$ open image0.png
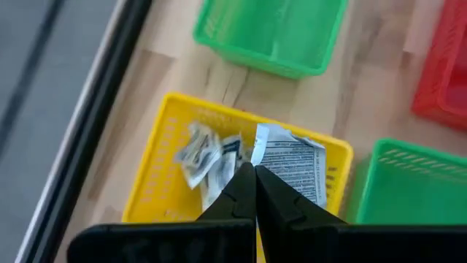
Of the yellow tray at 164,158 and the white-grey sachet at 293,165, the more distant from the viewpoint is the yellow tray.
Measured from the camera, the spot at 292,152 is 12.5 centimetres away.
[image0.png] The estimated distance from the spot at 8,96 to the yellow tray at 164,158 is 153.0 centimetres.
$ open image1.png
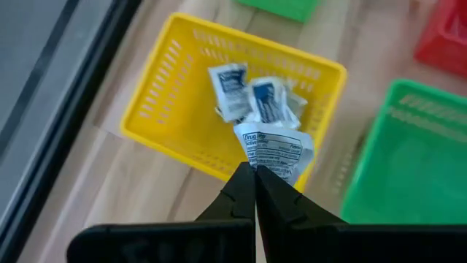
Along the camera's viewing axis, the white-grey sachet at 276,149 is 10.6 centimetres out.
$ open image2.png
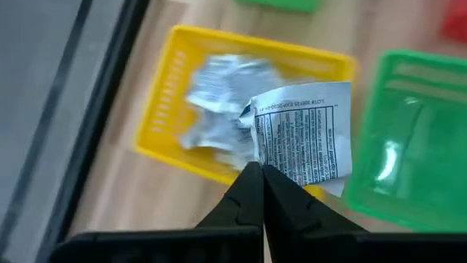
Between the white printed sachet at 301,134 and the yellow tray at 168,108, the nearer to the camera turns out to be the white printed sachet.
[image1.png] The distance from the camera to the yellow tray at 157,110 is 22.2 centimetres.
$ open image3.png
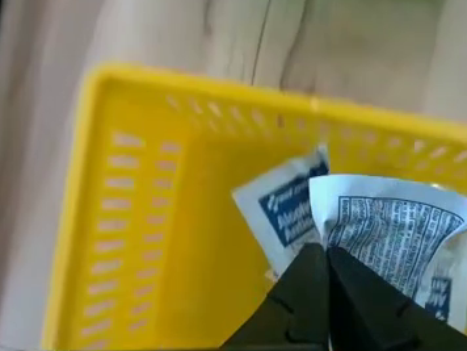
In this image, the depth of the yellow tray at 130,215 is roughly 15.4 centimetres.
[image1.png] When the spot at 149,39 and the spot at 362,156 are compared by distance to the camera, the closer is the spot at 362,156.
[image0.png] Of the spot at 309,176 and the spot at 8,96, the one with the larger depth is the spot at 8,96.
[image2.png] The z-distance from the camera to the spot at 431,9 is 23.1 centimetres.
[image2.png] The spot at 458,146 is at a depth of 21.1 centimetres.
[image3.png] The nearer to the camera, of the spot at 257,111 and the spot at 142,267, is the spot at 257,111.
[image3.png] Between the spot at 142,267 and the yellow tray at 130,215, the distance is 2.4 centimetres.
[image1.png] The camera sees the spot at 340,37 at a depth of 23.9 centimetres.
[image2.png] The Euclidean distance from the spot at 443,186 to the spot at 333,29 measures 16.6 centimetres.
